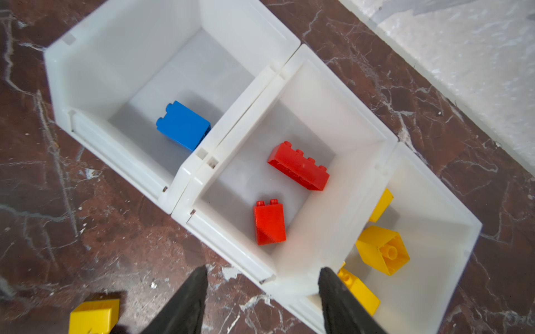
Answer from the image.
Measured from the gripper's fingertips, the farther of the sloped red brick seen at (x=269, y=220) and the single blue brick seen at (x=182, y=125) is the single blue brick.
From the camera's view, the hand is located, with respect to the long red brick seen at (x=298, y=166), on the left.
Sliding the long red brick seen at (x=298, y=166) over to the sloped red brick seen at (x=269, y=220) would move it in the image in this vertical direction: down.
